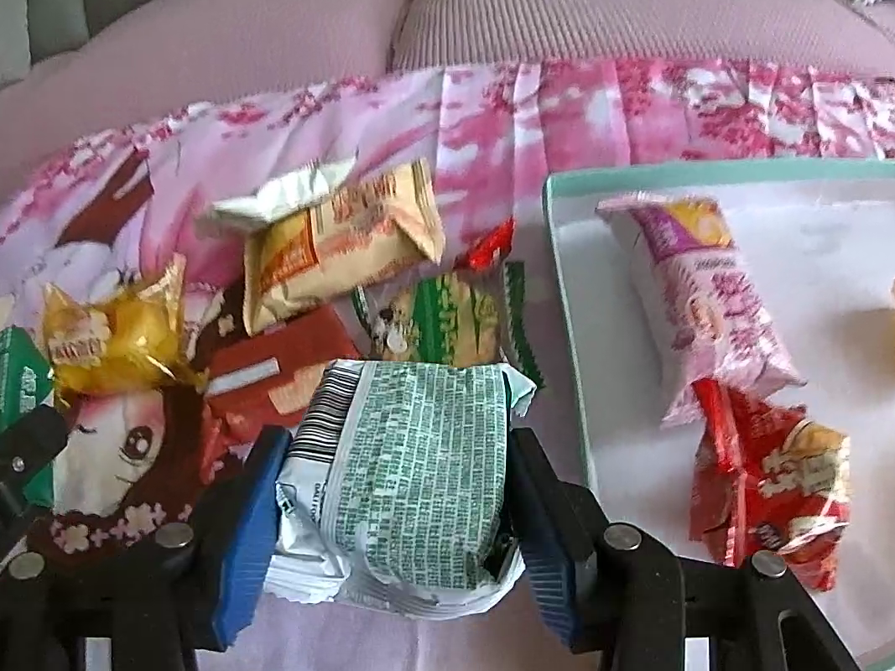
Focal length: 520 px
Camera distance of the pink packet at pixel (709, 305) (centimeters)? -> Estimated at 15.7 cm.
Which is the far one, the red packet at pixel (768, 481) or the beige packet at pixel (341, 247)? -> The beige packet, it's more distant.
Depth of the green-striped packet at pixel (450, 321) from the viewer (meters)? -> 0.200 m from the camera.
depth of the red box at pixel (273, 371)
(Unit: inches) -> 7.5 in, roughly.
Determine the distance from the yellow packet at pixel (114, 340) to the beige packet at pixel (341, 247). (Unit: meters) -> I'd say 0.115 m.
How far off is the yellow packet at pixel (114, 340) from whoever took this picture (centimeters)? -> I'd say 21.4 cm.
